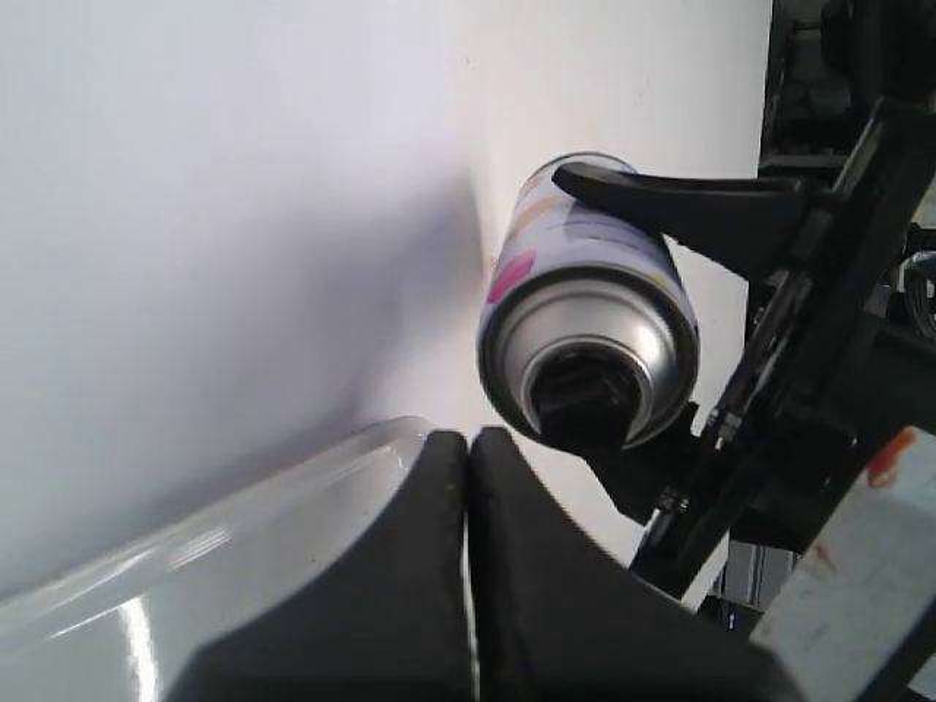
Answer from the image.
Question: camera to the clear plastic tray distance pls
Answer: ~0.202 metres

